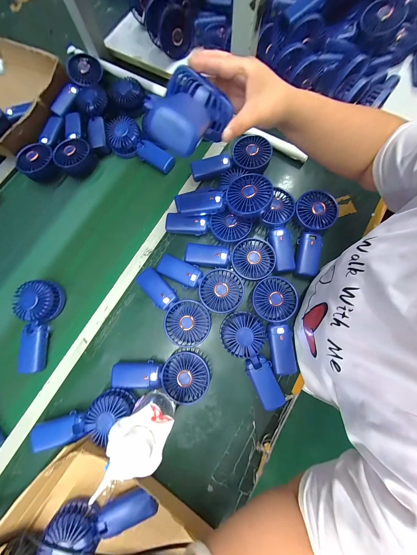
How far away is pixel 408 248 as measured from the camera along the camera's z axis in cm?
21.8

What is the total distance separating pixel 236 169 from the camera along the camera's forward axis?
0.448 m

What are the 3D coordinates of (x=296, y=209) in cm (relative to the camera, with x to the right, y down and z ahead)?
(18.8, -14.6, 43.3)

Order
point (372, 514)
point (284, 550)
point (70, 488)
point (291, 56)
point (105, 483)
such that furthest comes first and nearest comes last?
point (291, 56)
point (70, 488)
point (105, 483)
point (284, 550)
point (372, 514)

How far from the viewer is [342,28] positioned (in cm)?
48.5

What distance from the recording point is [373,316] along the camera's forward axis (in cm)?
21.9

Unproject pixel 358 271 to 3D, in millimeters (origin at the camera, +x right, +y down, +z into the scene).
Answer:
(188, -8, 256)

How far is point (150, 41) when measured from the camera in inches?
20.34

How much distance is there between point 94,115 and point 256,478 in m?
0.866

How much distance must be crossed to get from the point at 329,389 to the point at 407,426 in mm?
127

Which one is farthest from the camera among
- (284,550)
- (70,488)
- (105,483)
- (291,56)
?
(291,56)

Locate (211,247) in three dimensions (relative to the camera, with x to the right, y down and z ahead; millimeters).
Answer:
(7, -64, 427)

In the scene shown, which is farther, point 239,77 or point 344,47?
point 344,47

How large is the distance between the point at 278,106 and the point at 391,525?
43.6 cm

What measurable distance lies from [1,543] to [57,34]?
46.38 inches

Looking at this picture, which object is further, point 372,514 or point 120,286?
point 120,286

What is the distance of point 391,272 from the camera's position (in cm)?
21.7

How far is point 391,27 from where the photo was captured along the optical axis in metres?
0.465

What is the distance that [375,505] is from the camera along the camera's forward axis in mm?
174

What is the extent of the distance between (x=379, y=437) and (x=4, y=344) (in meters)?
0.694

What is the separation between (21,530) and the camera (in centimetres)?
34.3

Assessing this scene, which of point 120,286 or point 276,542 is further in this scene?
point 120,286

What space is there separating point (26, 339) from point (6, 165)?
0.440m
